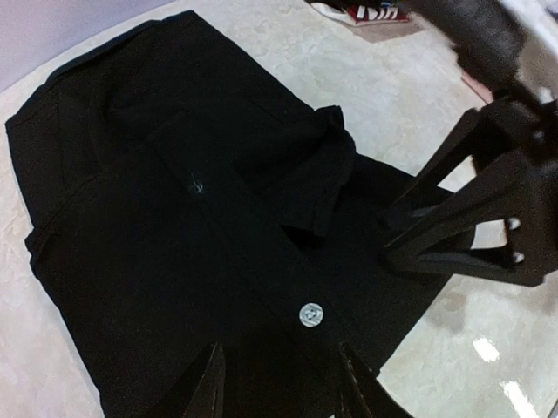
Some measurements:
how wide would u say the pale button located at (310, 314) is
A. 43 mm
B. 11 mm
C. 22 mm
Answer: B.
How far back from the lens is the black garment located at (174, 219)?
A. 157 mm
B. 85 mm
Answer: A.
